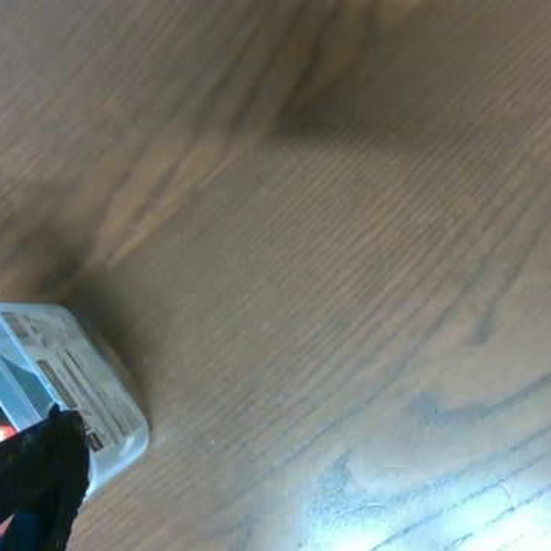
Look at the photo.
- Relative to the gripper, how far over to the left or right is the container at (22, 351)? A rough figure will do.
- left by 148 mm
- With 66 mm more along my pointing direction, would I still be short of the container at (22, 351)? Reply YES or NO.
- YES
